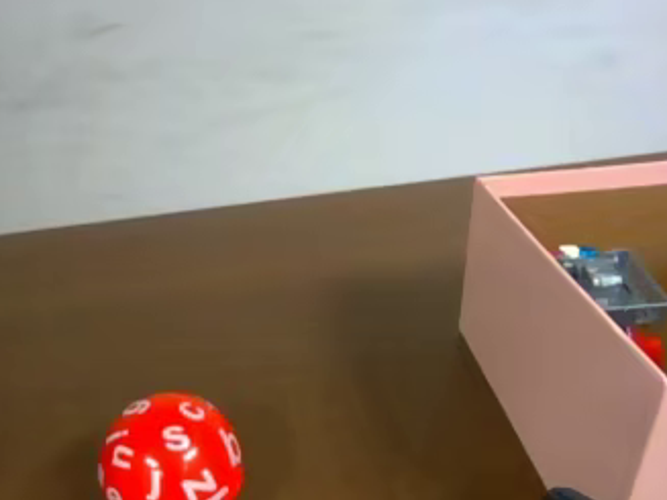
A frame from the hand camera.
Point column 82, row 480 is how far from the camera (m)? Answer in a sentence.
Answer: Looking through the camera, point column 82, row 480 is about 0.317 m away.
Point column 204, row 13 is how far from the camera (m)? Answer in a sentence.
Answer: Looking through the camera, point column 204, row 13 is about 0.554 m away.
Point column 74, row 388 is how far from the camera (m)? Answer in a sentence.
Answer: Looking through the camera, point column 74, row 388 is about 0.383 m away.
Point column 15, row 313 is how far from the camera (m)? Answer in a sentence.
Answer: Looking through the camera, point column 15, row 313 is about 0.462 m away.
